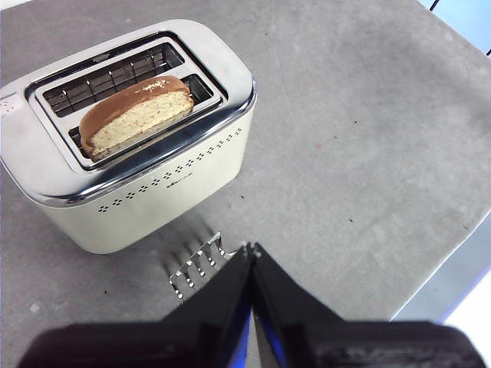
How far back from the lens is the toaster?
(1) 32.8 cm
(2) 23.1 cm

1

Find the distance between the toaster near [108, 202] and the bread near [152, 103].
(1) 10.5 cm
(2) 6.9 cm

1

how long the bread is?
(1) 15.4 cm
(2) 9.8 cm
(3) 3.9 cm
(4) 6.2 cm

2

